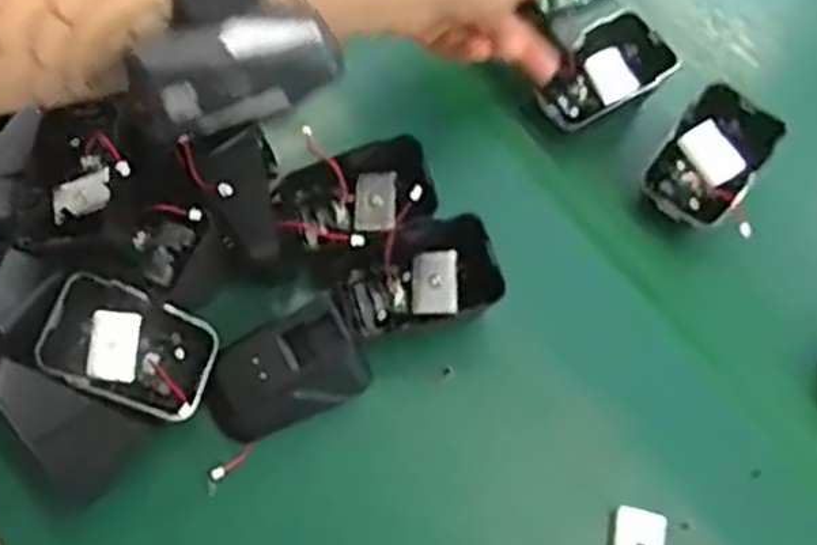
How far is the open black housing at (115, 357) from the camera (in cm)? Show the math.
Edge pixels: (48, 314), (208, 381)
Real size ≈ 7.4 cm
Size in pixels = √((208 − 48)² + (381 − 314)²) = 173 px
Focal length ≈ 910 px
Depth = focal length × real size ÷ size in pixels = 910 × 7.4 ÷ 173 = 38.9 cm
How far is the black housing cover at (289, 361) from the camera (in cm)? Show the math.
Edge pixels: (210, 413), (359, 338)
Real size ≈ 7.0 cm
Size in pixels = √((359 − 210)² + (413 − 338)²) = 167 px
Depth = focal length × real size ÷ size in pixels = 910 × 7.0 ÷ 167 = 38.1 cm
